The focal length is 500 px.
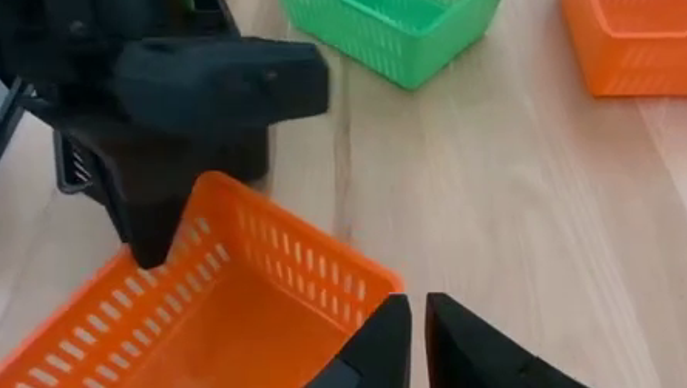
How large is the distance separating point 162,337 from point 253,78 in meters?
0.161

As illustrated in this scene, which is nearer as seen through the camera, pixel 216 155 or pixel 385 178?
pixel 216 155

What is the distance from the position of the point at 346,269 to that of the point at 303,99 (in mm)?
83

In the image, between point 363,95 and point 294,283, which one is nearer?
point 294,283

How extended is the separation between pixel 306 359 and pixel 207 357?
0.160ft

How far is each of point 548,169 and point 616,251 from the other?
0.062m

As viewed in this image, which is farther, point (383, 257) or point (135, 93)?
point (383, 257)

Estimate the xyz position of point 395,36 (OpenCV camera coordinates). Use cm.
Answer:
(3.1, -9.3, 30.3)

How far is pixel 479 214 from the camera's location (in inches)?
10.84

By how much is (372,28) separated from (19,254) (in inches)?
9.61

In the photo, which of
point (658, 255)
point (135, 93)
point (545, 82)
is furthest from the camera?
point (545, 82)

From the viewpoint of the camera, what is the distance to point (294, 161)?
31.1cm

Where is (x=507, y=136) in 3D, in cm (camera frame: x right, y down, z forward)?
(10.1, -3.5, 30.8)

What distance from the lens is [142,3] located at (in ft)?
0.576

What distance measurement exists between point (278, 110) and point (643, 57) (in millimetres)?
240

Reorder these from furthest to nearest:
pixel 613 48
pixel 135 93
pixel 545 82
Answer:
1. pixel 545 82
2. pixel 613 48
3. pixel 135 93

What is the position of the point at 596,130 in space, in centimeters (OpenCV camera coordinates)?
(15.6, -3.9, 30.4)

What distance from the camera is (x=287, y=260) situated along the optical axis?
0.236 metres

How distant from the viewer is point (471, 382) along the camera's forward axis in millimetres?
70

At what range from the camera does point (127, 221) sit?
0.681 feet

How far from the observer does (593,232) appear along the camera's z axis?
10.30 inches

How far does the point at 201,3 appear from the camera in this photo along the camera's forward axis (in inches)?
13.81

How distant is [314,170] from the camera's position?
306 mm
